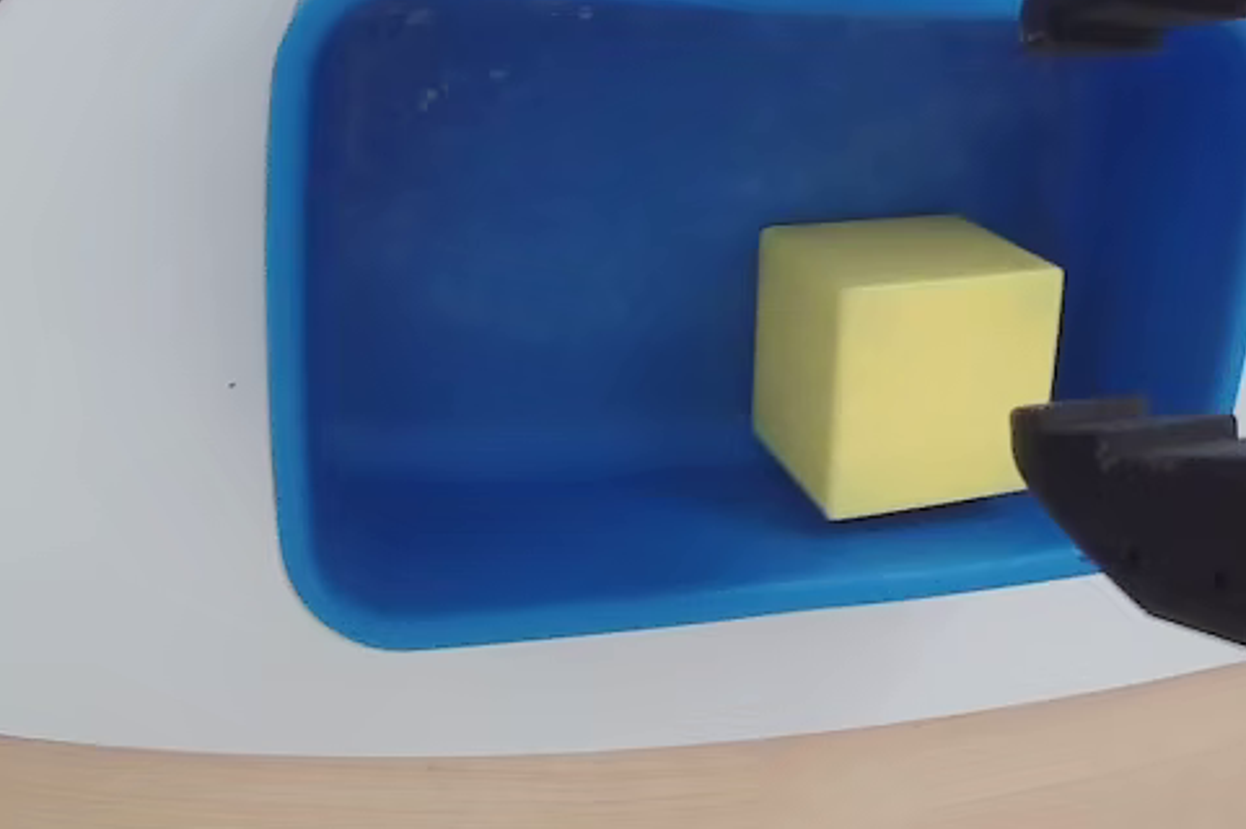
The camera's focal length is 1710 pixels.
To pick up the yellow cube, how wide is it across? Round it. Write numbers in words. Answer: Two inches.
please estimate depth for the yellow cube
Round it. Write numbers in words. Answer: Nine inches.
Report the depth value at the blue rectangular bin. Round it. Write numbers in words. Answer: Ten inches.
